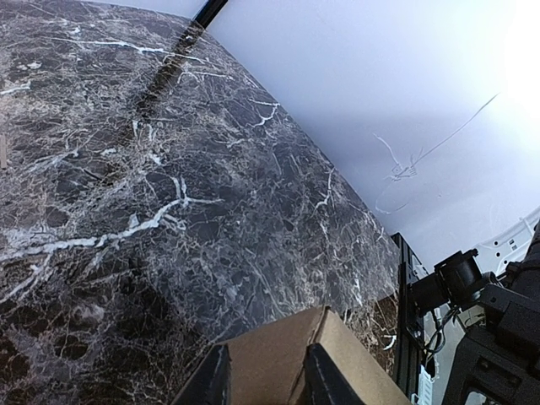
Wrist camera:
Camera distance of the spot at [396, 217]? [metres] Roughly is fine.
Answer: 0.64 metres
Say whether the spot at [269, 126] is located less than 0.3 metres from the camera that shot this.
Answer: no
